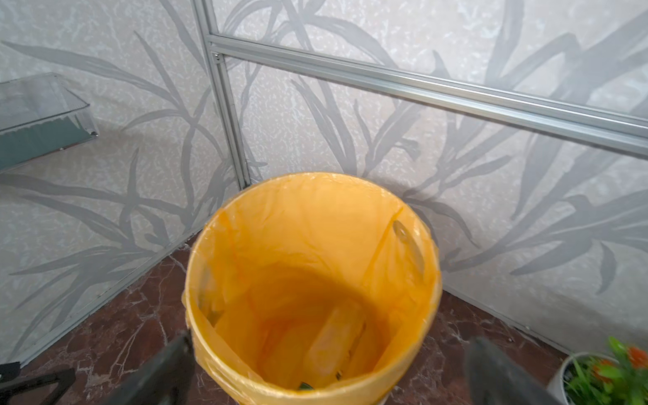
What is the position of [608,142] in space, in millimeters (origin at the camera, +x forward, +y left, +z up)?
(322, -332, 66)

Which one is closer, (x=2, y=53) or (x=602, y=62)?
(x=602, y=62)

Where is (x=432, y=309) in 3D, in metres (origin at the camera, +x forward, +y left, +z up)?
(0.251, -0.096, -0.088)

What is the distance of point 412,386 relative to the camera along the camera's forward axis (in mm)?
478

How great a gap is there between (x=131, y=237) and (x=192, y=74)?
1.292 feet

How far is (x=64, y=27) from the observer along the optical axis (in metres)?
0.456

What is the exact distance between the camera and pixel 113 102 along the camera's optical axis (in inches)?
21.78

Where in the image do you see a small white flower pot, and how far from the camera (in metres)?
(563, 373), 0.382 metres

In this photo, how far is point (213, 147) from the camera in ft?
2.548

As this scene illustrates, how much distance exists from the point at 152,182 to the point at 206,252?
46.6cm

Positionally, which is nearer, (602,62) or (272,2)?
(602,62)

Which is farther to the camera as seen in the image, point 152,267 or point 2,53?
point 152,267

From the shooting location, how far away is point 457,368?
1.625 ft

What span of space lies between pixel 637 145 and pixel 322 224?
391mm

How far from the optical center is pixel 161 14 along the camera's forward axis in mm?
557

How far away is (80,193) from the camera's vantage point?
56.6cm

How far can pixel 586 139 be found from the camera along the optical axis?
33.1 cm

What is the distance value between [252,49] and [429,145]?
0.406 metres
